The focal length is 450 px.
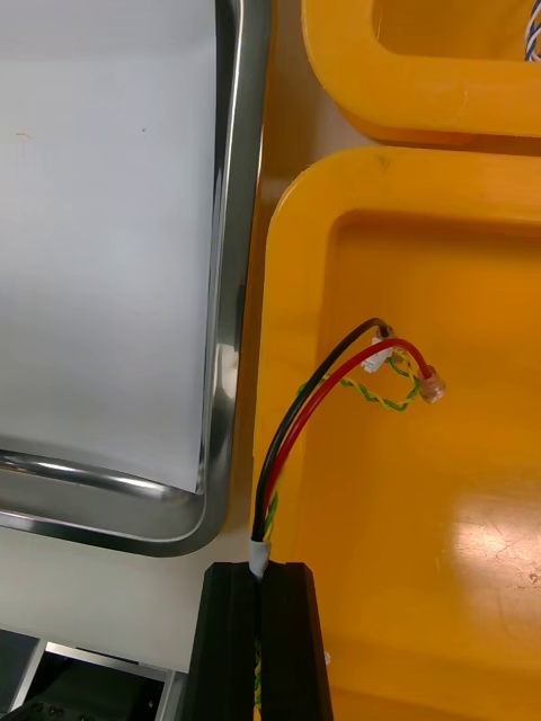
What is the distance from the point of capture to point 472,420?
0.198 metres

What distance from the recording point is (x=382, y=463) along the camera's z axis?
0.212 meters

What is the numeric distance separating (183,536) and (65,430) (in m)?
0.085

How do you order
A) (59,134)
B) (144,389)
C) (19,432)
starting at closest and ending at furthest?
(59,134)
(144,389)
(19,432)

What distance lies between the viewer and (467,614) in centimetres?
23.2

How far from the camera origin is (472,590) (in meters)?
0.227

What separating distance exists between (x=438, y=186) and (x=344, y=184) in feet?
0.077

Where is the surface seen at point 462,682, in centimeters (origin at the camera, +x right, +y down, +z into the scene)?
(11.3, 18.1, 24.7)

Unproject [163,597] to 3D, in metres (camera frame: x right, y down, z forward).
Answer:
(-0.059, 0.144, 0.267)

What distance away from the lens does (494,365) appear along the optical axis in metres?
0.189

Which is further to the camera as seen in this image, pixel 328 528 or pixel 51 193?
pixel 328 528

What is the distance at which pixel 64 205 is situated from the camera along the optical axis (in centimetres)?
19.3

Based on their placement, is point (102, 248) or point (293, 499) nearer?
point (293, 499)

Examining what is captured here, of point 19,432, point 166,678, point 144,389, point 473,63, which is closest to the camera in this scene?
point 473,63

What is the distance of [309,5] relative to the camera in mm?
102

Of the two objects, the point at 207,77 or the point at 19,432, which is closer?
the point at 207,77

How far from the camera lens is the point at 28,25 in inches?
6.76

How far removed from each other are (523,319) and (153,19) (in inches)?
7.26

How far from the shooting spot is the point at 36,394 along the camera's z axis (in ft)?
0.748

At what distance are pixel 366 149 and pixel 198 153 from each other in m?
0.088

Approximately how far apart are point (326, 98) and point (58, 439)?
0.206 m

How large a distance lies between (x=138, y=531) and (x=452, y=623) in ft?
0.569

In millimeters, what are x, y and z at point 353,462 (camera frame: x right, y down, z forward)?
(44, 49, 214)
